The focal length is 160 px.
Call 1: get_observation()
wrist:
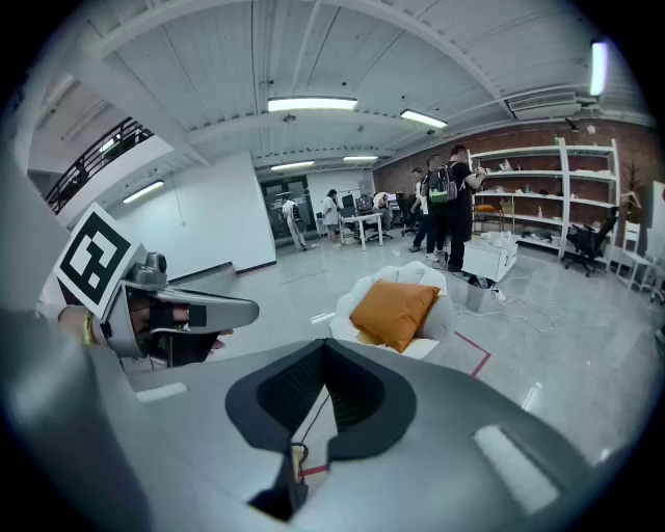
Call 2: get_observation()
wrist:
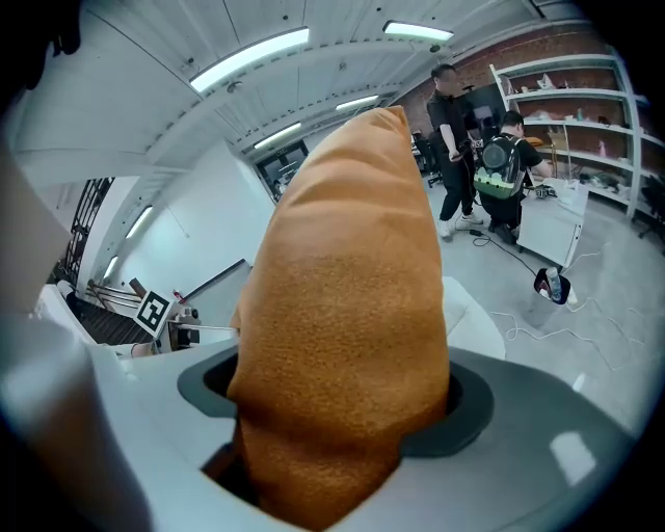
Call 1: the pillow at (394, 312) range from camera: 0.77 metres
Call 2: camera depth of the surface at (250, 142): 2.96 metres
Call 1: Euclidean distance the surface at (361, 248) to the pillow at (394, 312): 2.92 metres
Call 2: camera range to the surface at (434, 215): 1.89 metres
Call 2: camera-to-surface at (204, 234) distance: 3.00 metres
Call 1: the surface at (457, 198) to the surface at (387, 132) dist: 3.21 metres
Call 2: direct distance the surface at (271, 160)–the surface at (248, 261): 3.26 metres
